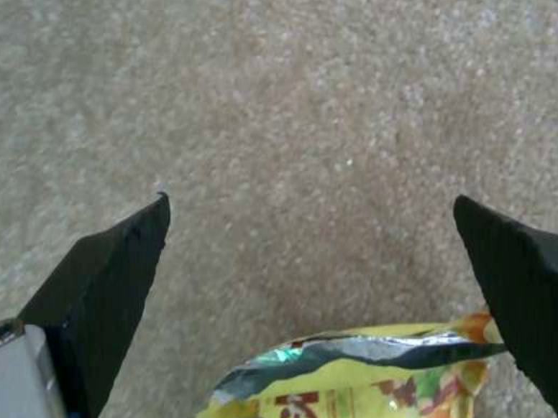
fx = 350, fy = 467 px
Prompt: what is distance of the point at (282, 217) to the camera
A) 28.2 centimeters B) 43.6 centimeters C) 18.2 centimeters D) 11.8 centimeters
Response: C

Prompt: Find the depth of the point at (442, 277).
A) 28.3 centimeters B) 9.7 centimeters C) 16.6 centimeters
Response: C

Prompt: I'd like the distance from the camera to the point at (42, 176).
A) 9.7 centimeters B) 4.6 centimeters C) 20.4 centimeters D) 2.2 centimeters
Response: C

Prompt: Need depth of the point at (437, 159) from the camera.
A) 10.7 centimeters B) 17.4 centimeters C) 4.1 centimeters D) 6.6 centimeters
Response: B

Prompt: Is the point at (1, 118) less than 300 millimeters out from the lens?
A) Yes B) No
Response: A

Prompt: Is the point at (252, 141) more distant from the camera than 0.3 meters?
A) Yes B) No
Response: B

